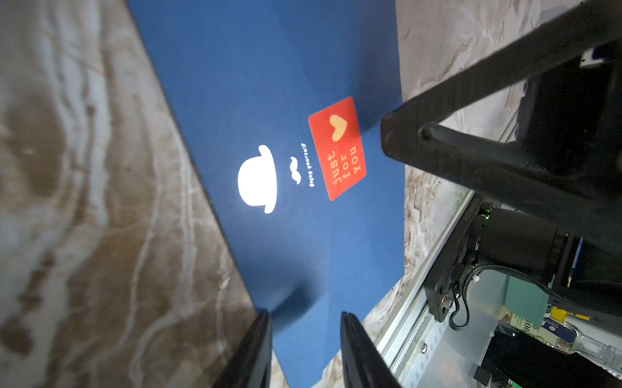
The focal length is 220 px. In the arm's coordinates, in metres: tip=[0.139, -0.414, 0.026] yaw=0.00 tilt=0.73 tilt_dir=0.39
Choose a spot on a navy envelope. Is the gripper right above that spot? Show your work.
Navy envelope: at (253, 63)
Going straight down, the gripper lands at: (293, 311)
Error right in the picture ~ -0.016 m
Error up in the picture ~ 0.096 m
Picture right, in the arm's axes = (cos(yaw), sin(yaw)) = (cos(0.00), sin(0.00)) = (1.000, 0.000)
Picture up, in the arm's axes = (-sin(yaw), cos(yaw)) = (0.000, 1.000)
Move = error right * picture right + error up * picture up = -0.016 * (1.000, 0.000) + 0.096 * (0.000, 1.000) = (-0.016, 0.096) m
Goal = tip + move = (0.139, -0.414) + (-0.016, 0.096) = (0.123, -0.318) m
Distance to move = sqrt((-0.016)**2 + 0.096**2) = 0.097 m
Lined up (within 0.02 m)? 0.097 >= 0.02, so no
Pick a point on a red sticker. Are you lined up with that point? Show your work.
Red sticker: at (333, 124)
Going straight down, the gripper lands at: (293, 311)
Error right in the picture ~ 0.021 m
Error up in the picture ~ 0.080 m
Picture right, in the arm's axes = (cos(yaw), sin(yaw)) = (cos(0.00), sin(0.00)) = (1.000, 0.000)
Picture up, in the arm's axes = (-sin(yaw), cos(yaw)) = (0.000, 1.000)
Move = error right * picture right + error up * picture up = 0.021 * (1.000, 0.000) + 0.080 * (0.000, 1.000) = (0.021, 0.080) m
Goal = tip + move = (0.139, -0.414) + (0.021, 0.080) = (0.160, -0.334) m
Distance to move = sqrt(0.021**2 + 0.080**2) = 0.083 m
Lined up (within 0.02 m)? 0.083 >= 0.02, so no
